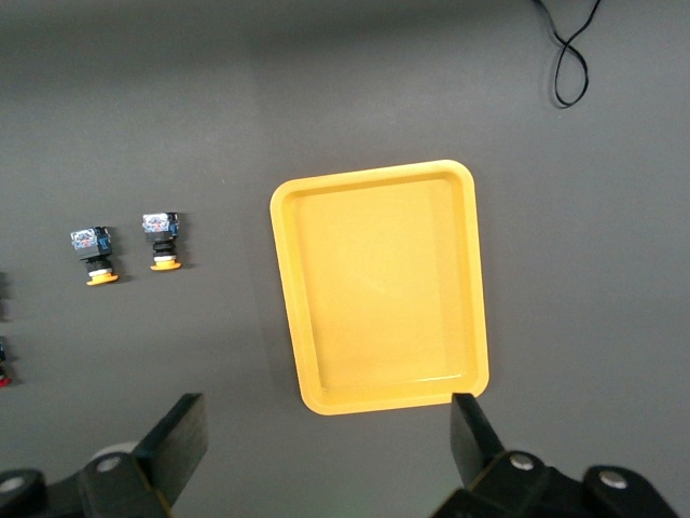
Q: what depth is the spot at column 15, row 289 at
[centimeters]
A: 61.9 centimeters
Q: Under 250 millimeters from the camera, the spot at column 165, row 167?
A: no
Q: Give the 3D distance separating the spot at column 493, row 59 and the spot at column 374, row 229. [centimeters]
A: 26.5 centimeters
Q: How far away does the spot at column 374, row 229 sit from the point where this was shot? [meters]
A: 0.574 meters
